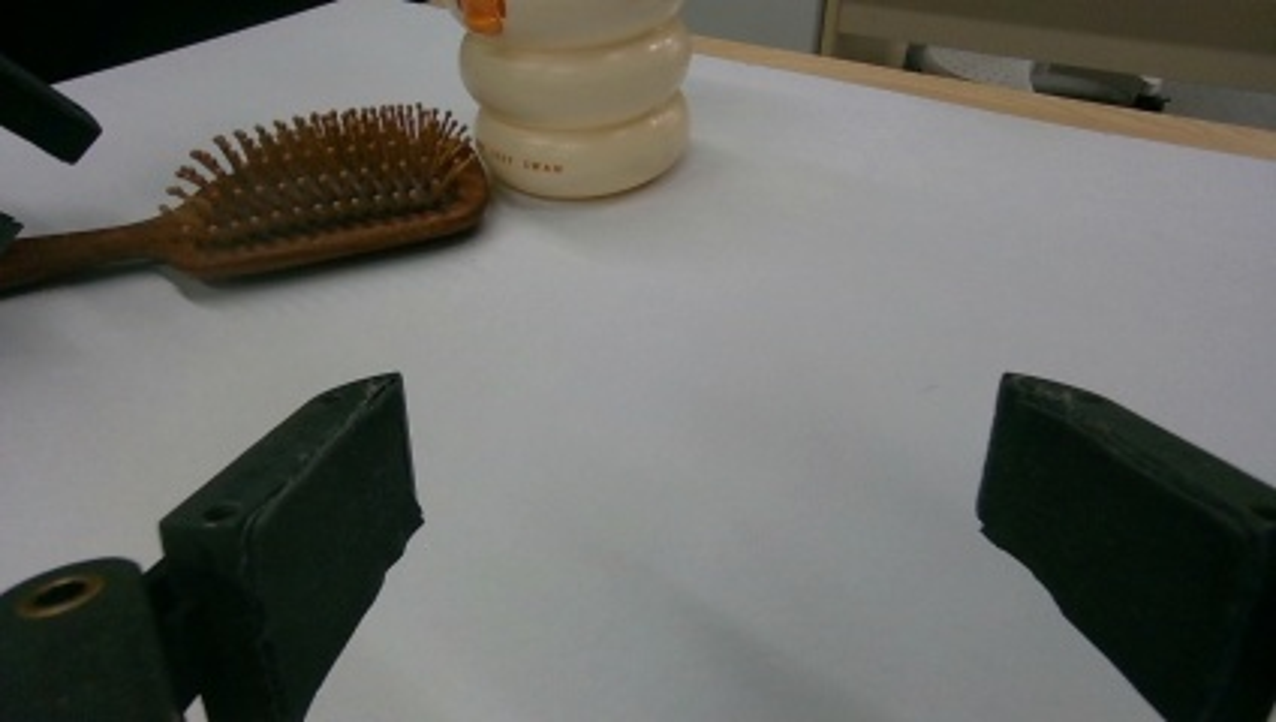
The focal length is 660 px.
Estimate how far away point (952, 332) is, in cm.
21.9
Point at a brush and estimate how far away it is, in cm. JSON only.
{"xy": [323, 188], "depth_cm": 26.9}
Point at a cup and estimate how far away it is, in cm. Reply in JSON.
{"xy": [582, 100], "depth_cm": 25.9}
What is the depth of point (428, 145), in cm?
28.9
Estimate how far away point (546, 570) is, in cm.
16.2
